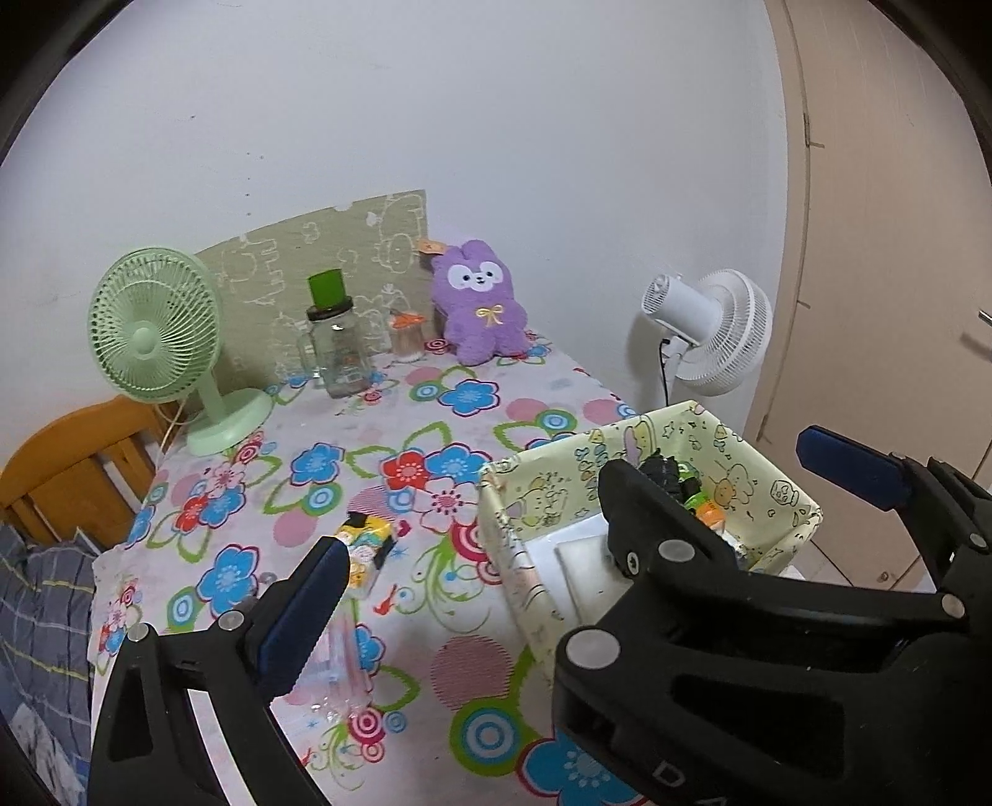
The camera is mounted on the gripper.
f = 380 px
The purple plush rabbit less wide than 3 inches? No
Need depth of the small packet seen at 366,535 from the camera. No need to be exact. 12 inches
